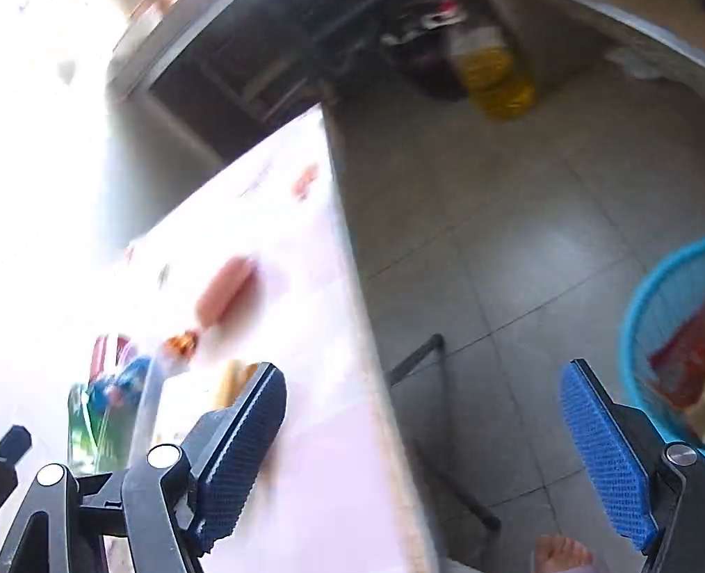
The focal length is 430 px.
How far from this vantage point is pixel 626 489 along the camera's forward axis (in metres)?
0.06

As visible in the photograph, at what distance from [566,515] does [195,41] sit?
143.1 cm

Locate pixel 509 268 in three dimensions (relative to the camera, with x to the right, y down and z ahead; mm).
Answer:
(297, -34, 769)

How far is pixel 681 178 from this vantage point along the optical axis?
58.5 centimetres

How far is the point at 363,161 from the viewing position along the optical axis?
1.32 meters

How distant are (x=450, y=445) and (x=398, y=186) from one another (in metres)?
0.71

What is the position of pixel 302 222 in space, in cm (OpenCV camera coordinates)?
(-4.6, -5.6, 37.4)

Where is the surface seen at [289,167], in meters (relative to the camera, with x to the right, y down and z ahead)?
(-0.073, -0.132, 0.463)

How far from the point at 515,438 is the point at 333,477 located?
19.22 inches

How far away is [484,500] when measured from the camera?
58.3 cm

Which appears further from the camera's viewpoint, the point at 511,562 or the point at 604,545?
the point at 511,562

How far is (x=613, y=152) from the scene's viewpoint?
2.356ft

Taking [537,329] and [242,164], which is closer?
[242,164]

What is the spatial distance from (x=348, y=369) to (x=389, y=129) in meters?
1.22

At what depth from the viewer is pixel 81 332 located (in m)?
0.71

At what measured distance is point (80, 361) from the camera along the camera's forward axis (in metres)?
0.68

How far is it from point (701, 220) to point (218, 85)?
5.301ft

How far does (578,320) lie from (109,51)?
150.2 cm

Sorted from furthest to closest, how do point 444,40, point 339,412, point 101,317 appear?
1. point 444,40
2. point 101,317
3. point 339,412

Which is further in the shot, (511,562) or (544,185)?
(544,185)

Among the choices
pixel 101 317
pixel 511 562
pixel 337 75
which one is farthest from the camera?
pixel 337 75

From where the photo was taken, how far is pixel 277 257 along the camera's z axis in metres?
0.37

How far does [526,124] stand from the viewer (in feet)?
3.06
